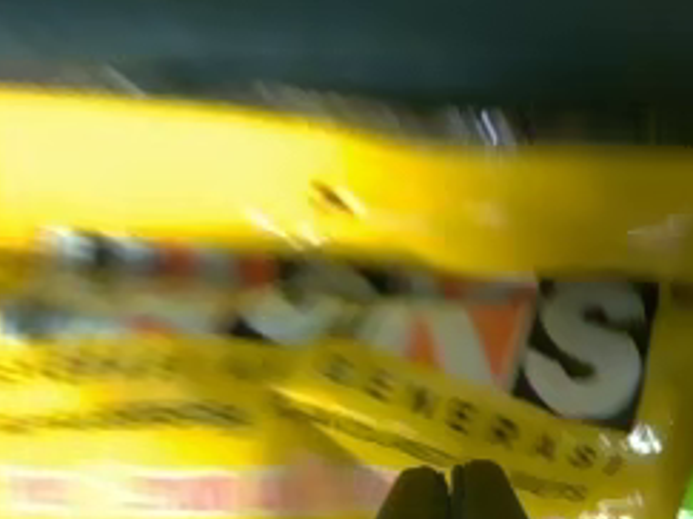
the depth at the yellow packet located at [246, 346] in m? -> It's about 0.143 metres away.
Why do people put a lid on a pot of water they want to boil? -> To trap heat so it boils faster
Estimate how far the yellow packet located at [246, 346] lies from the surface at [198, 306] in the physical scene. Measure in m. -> approx 0.010 metres
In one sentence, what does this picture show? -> It shows a blurry close-up of glossy yellow packaging with bold printed letters, with the dark tips of a gripper at the bottom.
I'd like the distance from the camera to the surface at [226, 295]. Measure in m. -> 0.144 metres.
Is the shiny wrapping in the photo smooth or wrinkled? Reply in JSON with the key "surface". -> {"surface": "wrinkled"}
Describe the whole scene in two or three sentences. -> A shiny yellow plastic package with printed lettering fills most of the view, and much of it is blurred. Large pale letters on black and orange blocks show in the middle, including a clear S on the right. The area along the top is dark, and dark gripper tips poke in at the bottom edge.
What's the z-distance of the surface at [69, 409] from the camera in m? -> 0.146 metres or so.
